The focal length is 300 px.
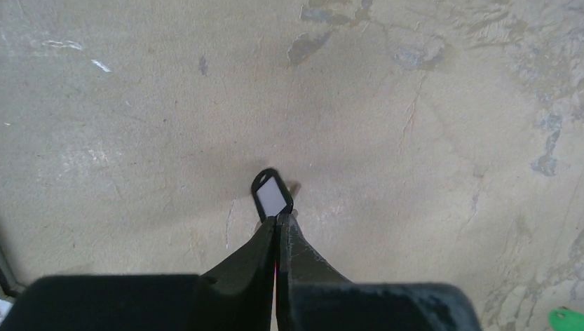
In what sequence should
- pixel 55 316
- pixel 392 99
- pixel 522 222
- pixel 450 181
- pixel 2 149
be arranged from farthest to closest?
pixel 522 222, pixel 450 181, pixel 392 99, pixel 2 149, pixel 55 316

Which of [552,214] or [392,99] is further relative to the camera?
[552,214]

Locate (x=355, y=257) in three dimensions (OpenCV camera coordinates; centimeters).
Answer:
(4.9, 7.0, 22.7)

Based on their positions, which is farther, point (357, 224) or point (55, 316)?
point (357, 224)

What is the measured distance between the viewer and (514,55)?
239 mm

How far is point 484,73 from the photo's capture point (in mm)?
234

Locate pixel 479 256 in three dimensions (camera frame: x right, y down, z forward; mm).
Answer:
(167, 81, 263)

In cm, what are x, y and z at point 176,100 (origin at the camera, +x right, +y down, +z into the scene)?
(-6.8, -3.8, 17.8)

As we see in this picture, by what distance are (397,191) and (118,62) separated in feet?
0.662

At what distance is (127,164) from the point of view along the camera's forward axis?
0.176 metres

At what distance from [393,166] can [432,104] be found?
2.20 inches

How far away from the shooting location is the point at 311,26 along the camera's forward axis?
19.2cm

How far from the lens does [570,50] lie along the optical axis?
25.4 centimetres

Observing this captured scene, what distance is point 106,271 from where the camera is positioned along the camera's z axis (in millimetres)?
181

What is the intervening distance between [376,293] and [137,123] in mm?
176

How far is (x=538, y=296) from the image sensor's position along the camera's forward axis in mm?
293

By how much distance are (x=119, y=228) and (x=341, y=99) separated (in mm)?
162

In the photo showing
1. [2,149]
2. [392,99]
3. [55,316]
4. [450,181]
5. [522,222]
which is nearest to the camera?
[55,316]

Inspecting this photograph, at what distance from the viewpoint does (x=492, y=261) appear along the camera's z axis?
26.8 cm

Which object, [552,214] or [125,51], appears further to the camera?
[552,214]

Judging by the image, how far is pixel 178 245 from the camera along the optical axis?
0.190 m

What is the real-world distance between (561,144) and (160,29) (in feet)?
1.120

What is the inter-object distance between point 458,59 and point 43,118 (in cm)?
27.2
